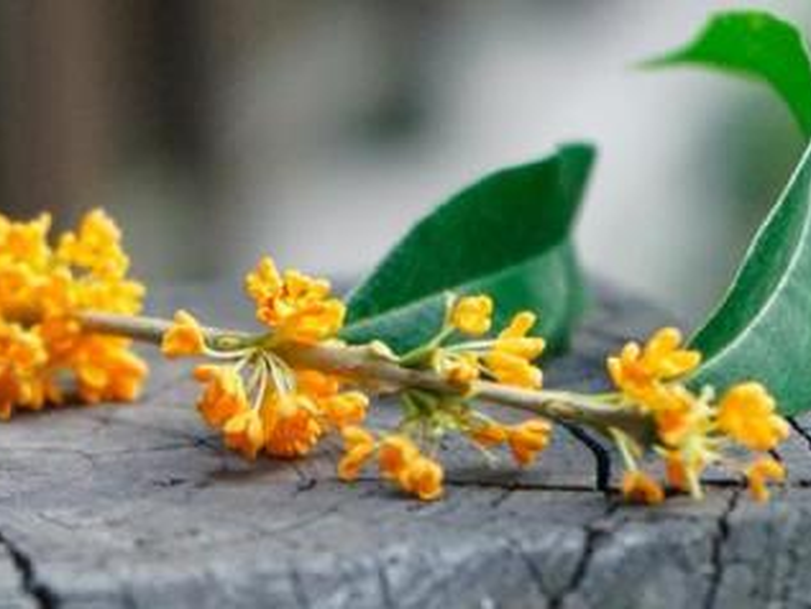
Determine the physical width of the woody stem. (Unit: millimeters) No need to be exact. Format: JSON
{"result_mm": 3}
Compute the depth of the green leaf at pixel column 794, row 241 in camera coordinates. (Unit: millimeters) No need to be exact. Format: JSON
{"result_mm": 342}
